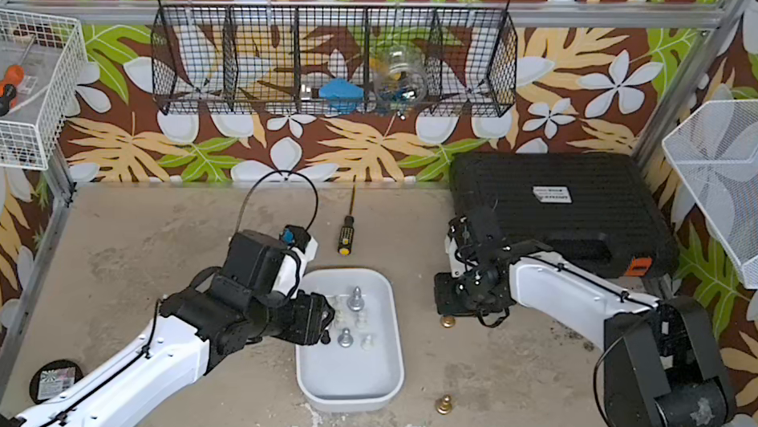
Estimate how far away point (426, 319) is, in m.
1.026
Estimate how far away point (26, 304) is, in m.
1.109
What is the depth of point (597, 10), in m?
0.965
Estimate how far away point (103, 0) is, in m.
0.947
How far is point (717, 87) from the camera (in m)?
1.003
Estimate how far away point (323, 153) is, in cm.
121.9
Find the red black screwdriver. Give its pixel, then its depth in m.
(2, 93), 0.807 m
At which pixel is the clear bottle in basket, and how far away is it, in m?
(400, 66), 0.932 m
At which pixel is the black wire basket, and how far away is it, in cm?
(265, 50), 99.5 cm
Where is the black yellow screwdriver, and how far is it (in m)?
(346, 246), 1.112 m
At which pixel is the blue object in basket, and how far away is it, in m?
(342, 95), 0.975 m
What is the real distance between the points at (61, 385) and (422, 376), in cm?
57.8
